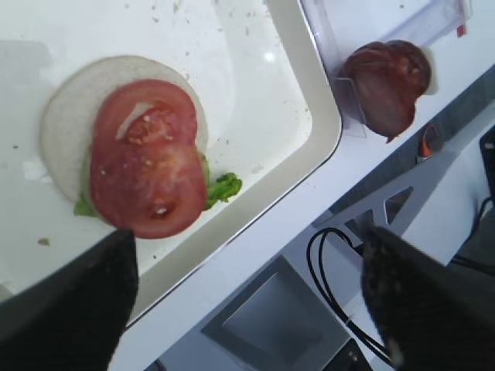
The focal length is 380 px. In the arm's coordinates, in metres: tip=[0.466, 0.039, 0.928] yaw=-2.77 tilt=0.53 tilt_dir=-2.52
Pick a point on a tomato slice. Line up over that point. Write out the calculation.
Tomato slice: at (146, 158)
Spot straight below the gripper: (150, 174)
Gap right in the image ≈ -0.001 m
Gap up in the image ≈ 0.009 m
Image right, in the arm's axes = (cos(yaw), sin(yaw)) = (cos(-2.77), sin(-2.77)) = (-0.932, -0.363)
Image up, in the arm's axes = (-sin(yaw), cos(yaw)) = (0.363, -0.932)
Move = gap right · image right + gap up · image up = -0.001 · (-0.932, -0.363) + 0.009 · (0.363, -0.932) = (0.004, -0.008) m
Target = tip + move = (0.466, 0.039) + (0.004, -0.008) = (0.470, 0.031) m
Length of the move = √(0.004² + (-0.008)²) = 0.009 m
Lined up to begin with (within 0.02 m)? 0.009 < 0.02, so yes
